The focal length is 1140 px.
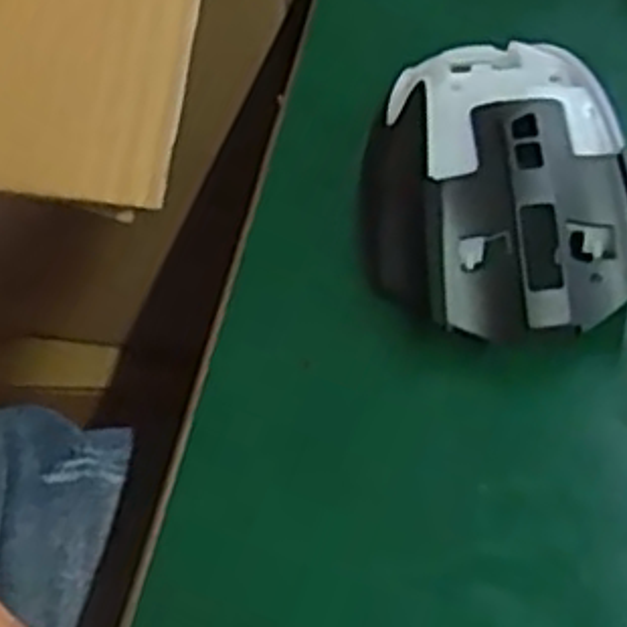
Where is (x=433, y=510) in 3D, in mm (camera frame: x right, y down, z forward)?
(30, 49, 284)

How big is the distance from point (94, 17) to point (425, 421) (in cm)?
17.0

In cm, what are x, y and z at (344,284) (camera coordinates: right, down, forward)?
(0.9, -0.9, 33.0)

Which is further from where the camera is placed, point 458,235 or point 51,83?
point 51,83

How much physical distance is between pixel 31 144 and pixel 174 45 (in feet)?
0.179

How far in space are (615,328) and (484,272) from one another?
39mm

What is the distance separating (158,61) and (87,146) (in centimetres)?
3.5

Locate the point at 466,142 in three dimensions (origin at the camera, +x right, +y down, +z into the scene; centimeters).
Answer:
(4.2, -4.7, 30.9)

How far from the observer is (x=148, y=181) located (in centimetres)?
35.1

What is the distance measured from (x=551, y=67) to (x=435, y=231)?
0.062 meters

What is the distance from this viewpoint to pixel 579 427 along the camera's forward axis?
0.951 feet

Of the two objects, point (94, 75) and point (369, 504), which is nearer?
point (369, 504)

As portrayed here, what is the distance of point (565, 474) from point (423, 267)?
6.6cm

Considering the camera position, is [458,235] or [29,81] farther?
[29,81]

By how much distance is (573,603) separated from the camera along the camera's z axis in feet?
0.859

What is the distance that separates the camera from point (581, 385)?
0.299 meters

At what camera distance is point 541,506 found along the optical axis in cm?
27.9

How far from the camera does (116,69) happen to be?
0.356m

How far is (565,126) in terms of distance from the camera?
0.310 m

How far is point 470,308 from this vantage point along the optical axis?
0.299m

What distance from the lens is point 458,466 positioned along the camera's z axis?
0.953ft
